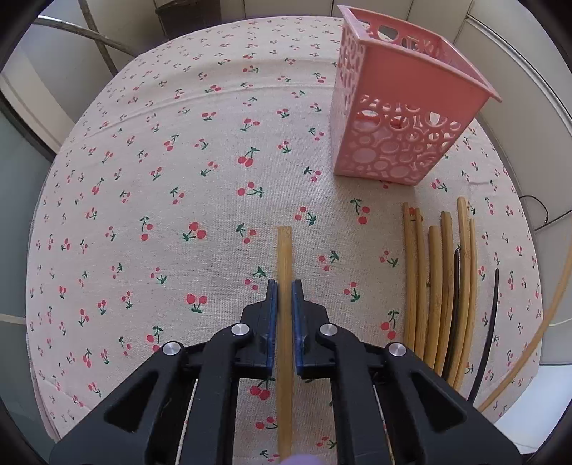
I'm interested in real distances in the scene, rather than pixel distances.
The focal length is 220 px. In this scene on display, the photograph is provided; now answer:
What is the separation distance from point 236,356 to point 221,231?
8.5 cm

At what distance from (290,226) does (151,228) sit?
98 mm

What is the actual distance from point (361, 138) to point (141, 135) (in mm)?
195

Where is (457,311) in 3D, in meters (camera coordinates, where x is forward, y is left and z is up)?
(0.117, -0.125, -0.057)

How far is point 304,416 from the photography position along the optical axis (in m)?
0.100

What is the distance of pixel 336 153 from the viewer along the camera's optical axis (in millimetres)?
131

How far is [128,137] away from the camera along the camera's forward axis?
0.545ft

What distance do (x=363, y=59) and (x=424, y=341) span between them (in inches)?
6.27

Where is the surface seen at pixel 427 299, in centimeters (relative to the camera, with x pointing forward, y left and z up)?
(12.1, -9.4, -4.4)

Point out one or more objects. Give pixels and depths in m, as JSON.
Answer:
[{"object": "cherry-print tablecloth", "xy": [179, 179], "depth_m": 0.148}, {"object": "pink perforated basket", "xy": [404, 107], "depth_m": 0.081}]

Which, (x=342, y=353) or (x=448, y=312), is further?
(x=448, y=312)

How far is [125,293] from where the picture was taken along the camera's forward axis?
0.398ft

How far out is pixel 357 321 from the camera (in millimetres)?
120

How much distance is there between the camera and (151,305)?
0.120m

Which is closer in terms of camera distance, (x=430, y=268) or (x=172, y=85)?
(x=430, y=268)

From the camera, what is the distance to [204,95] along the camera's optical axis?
0.589 ft

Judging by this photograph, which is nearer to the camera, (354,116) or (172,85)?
(354,116)

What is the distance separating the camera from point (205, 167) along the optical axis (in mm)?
151
